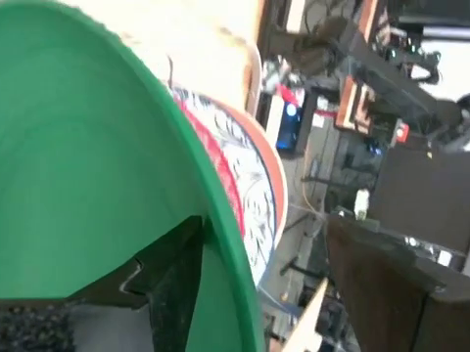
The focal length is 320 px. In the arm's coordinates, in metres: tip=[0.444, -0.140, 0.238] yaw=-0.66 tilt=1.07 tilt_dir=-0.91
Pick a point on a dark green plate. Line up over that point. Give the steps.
Dark green plate: at (47, 147)
Spot straight below the gripper: (128, 173)
Error right in the picture ≈ -0.001 m
Error up in the picture ≈ -0.001 m
Picture right, in the arm's axes = (cos(yaw), sin(yaw)) = (cos(-0.66), sin(-0.66)) = (0.790, -0.613)
Picture up, in the arm's axes = (-sin(yaw), cos(yaw)) = (0.613, 0.790)
Move = error right × picture right + error up × picture up = -0.001 × (0.790, -0.613) + (-0.001) × (0.613, 0.790) = (-0.001, 0.000) m
New position = tip + move = (0.444, -0.140) + (-0.001, 0.000) = (0.443, -0.140) m
Length of the move = √((-0.001)² + 0.000²) = 0.001 m
Lined up before the move (within 0.02 m)? 0.001 < 0.02, so yes
